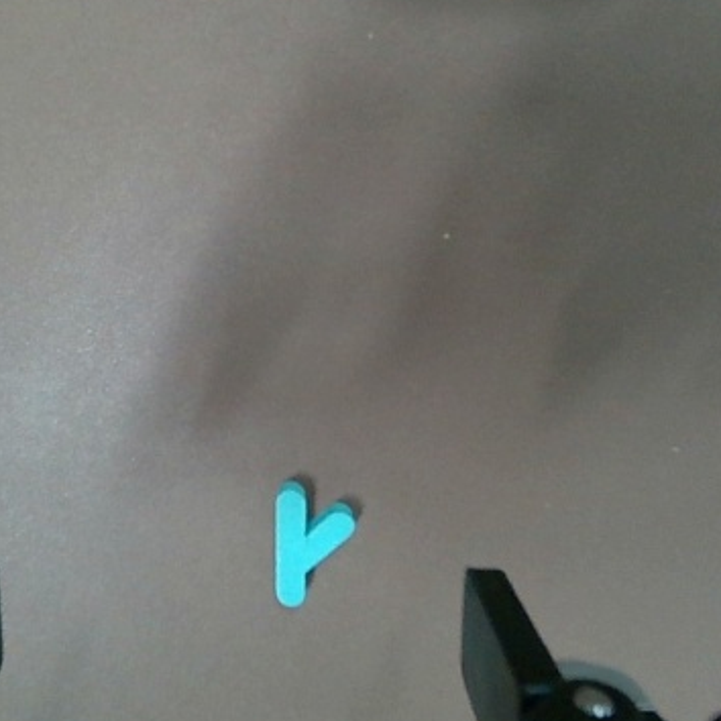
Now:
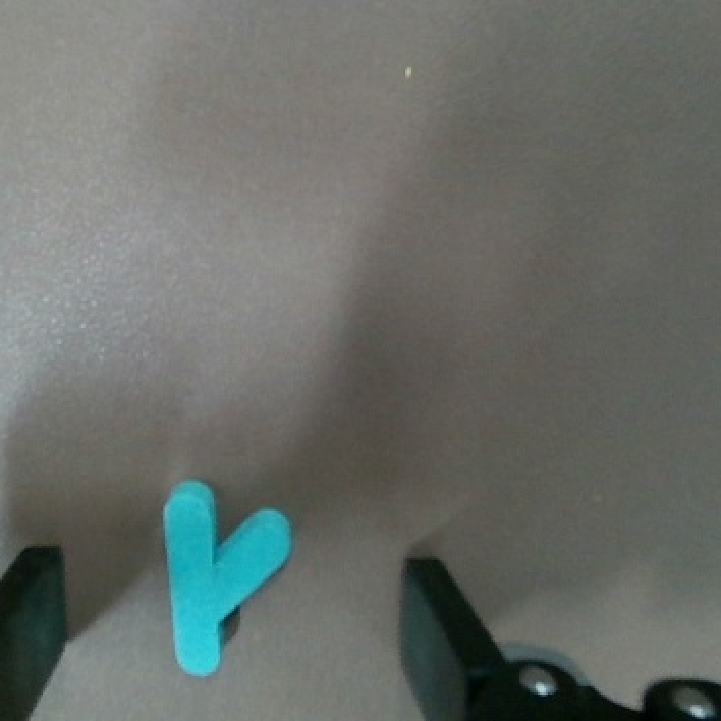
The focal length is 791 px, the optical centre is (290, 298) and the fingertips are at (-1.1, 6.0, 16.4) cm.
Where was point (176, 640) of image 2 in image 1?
[278, 584]
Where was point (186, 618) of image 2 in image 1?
[286, 570]
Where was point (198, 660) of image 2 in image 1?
[290, 598]
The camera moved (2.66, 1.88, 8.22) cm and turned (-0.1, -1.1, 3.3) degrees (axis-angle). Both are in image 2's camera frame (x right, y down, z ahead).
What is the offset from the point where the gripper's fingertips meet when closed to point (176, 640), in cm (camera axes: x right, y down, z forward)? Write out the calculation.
Same point in image 1: (278, 584)
Lens distortion: small
Corrected for the turn = (278, 584) rotated by (0.1, 1.1, -3.3) degrees = (310, 582)
Shift in x = 310 - 176 = 134 px
Pixels from centre = 310 - 290 = 20 px
Depth = (focal length * move right - pixels from centre * move ahead) / shift = (791 * 2.66 - 20 * 8.22) / 134 = (2104.06 - 164.4) / 134 = 1939.66 / 134 = 14.5 cm
Right of the camera = (x - centre x) * depth / focal length = (176 - 290) * 14.5 / 791 = -2.1 cm
Down from the camera = (y - centre y) * depth / focal length = (640 - 298) * 14.5 / 791 = 6.3 cm
Offset = (right, down, depth) - fingertips = (-2.1, 6.3, 14.5) - (-1.1, 6.0, 16.4) = (-1.0, 0.3, -1.9) cm
Between the fingers? yes
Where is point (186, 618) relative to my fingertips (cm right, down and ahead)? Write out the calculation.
Same point in image 1: (286, 570)
Lens distortion: small
Corrected for the turn = (286, 570) rotated by (0.1, 1.1, -3.3) degrees = (317, 568)
Shift in x = 317 - 186 = 131 px
Pixels from centre = 317 - 290 = 27 px
Depth = (focal length * move right - pixels from centre * move ahead) / shift = (791 * 2.66 - 27 * 8.22) / 131 = (2104.06 - 221.94) / 131 = 1882.12 / 131 = 14.4 cm
Right of the camera = (x - centre x) * depth / focal length = (186 - 290) * 14.4 / 791 = -1.9 cm
Down from the camera = (y - centre y) * depth / focal length = (618 - 298) * 14.4 / 791 = 5.8 cm
Offset = (right, down, depth) - fingertips = (-1.9, 5.8, 14.4) - (-1.1, 6.0, 16.4) = (-0.8, -0.2, -2.0) cm
Between the fingers? yes
